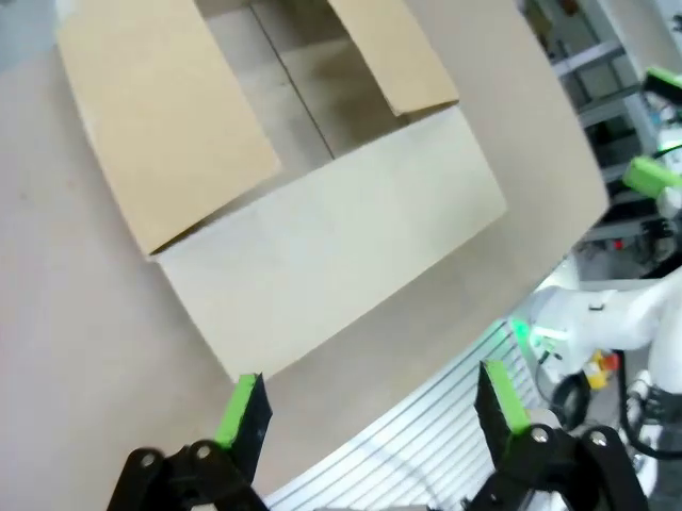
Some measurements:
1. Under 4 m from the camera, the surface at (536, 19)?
yes
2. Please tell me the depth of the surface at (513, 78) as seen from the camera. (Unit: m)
0.583 m
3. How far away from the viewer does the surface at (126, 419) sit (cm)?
33.9 cm
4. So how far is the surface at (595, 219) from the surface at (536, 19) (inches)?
71.5 in
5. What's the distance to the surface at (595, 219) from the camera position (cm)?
65.4 cm
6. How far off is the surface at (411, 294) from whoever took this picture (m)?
0.475 m
